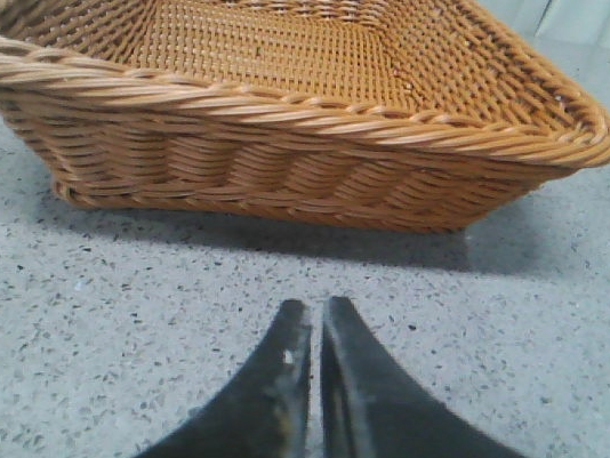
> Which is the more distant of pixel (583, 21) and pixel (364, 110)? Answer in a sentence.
Pixel (583, 21) is deeper.
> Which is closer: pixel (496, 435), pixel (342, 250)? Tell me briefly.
Looks like pixel (496, 435).
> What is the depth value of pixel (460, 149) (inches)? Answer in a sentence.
Pixel (460, 149) sits about 7 inches away.
